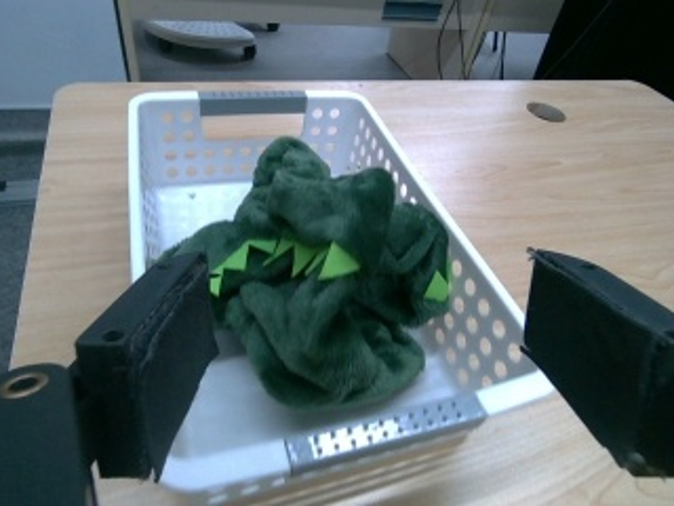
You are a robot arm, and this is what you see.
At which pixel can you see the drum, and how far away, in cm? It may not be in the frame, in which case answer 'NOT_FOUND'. NOT_FOUND
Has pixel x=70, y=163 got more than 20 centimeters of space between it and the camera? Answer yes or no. yes
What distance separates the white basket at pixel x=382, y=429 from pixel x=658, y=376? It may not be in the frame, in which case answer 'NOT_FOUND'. ~11.5 centimeters
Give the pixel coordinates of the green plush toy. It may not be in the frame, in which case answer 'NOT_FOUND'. x=329, y=279
